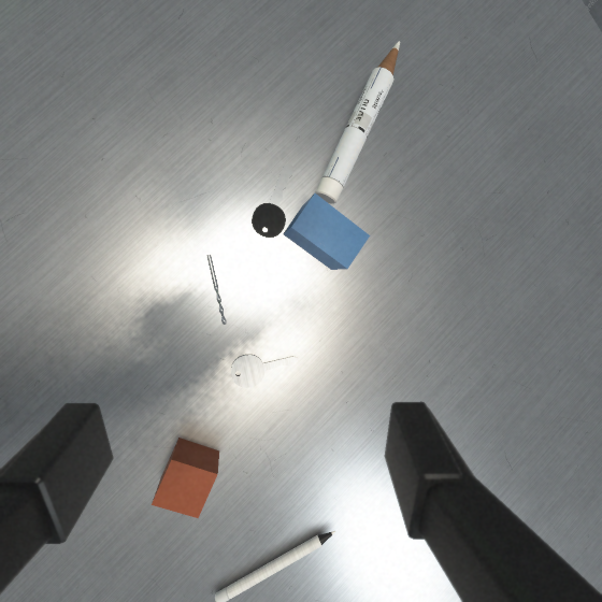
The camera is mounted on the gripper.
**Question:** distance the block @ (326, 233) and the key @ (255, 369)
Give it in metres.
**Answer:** 0.115

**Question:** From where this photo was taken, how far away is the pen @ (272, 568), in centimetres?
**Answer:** 27.6

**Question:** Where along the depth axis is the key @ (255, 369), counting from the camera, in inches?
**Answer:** 10.5

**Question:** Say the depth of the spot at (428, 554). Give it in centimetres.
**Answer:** 31.2

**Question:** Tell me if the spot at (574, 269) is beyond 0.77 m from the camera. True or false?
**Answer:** false

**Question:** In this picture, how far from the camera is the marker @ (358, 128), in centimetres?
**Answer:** 25.4

